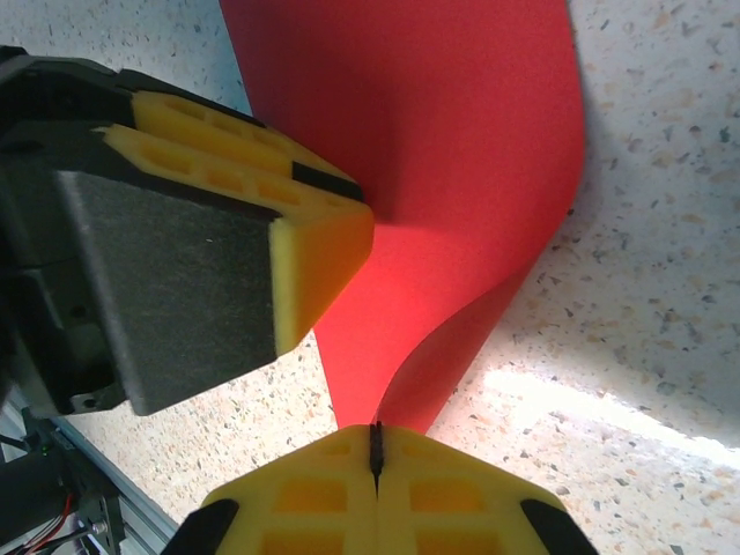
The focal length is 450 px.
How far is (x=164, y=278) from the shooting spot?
84 millimetres

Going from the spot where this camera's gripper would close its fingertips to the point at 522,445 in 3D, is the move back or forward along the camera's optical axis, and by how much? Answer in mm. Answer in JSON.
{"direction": "forward", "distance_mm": 30}

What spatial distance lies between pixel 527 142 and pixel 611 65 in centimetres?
2.2

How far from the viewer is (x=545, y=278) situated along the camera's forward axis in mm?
110

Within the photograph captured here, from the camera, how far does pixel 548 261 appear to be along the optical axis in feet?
0.35

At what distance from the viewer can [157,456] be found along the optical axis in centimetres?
28.7

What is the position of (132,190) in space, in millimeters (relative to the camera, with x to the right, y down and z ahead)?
(-39, -15, 74)

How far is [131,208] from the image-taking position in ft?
0.25

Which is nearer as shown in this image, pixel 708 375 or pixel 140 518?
pixel 708 375

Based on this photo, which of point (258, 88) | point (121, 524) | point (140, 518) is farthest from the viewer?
point (121, 524)

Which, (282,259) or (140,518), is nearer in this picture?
(282,259)

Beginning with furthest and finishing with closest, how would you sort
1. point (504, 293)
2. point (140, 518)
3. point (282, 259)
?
1. point (140, 518)
2. point (504, 293)
3. point (282, 259)

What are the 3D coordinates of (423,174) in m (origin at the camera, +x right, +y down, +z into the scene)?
(0.014, -0.029, 0.121)

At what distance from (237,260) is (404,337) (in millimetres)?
66

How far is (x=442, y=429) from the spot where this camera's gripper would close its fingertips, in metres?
0.05

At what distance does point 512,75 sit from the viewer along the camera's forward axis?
102mm

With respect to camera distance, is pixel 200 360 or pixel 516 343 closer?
pixel 200 360

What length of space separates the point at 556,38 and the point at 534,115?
16mm

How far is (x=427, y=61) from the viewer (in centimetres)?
11.3

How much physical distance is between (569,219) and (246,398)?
16.0 centimetres

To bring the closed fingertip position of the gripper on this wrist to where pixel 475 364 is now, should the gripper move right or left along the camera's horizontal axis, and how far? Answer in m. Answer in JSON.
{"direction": "right", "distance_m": 0.028}

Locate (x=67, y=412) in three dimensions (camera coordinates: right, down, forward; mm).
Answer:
(-70, 30, 103)

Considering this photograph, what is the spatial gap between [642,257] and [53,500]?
484 millimetres

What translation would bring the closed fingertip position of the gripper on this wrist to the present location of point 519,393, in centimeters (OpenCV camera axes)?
(3.8, -0.5, 2.8)

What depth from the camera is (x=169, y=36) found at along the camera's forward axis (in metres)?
0.18

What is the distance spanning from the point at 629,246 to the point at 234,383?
0.17m

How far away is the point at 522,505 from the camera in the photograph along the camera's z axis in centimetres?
6.1
